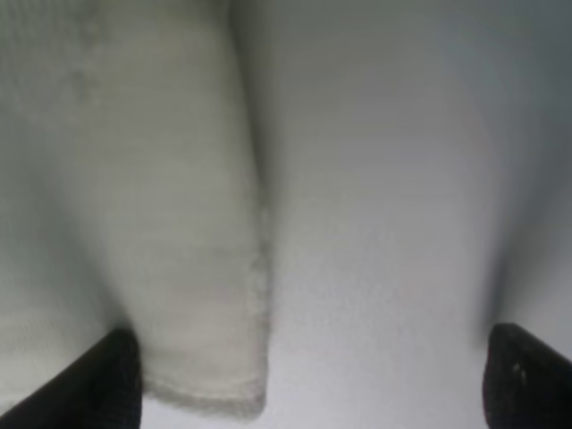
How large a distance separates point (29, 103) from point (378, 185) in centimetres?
6.6

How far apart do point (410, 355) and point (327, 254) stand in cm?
3.3

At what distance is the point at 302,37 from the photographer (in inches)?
3.70

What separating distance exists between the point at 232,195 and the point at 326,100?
2.6 centimetres

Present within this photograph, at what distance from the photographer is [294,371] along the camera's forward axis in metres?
0.13

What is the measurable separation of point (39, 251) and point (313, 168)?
2.29 inches

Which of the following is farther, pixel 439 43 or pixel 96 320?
pixel 96 320

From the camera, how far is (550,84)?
9.8 centimetres

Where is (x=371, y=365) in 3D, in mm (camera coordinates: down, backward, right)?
(35, -126, 20)

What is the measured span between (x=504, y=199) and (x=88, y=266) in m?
0.09

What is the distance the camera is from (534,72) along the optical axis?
97 millimetres

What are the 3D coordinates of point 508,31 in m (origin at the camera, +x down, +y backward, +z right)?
(-0.031, -0.094, 0.038)

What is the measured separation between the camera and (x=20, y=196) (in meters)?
0.11

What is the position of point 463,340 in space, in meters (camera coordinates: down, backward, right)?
(0.028, -0.123, 0.040)

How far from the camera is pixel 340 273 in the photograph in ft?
0.38

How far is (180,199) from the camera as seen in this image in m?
0.11

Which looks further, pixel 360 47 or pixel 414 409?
pixel 414 409

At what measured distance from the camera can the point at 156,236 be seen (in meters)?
0.11

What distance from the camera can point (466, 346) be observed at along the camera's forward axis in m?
0.12

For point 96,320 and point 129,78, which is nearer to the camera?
point 129,78
